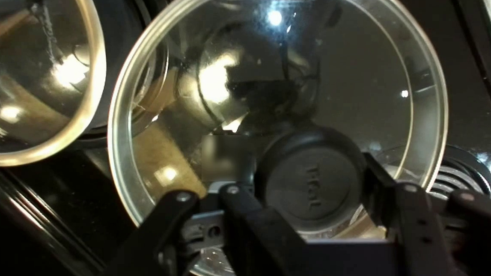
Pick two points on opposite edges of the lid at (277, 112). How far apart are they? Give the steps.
Real span ≈ 19.4 cm
Edges: (111, 112), (446, 112)
Span in the image = 446 - 111 = 335 px
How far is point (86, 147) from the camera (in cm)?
36.7
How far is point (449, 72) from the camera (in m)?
0.354
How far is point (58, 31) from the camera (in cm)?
29.2
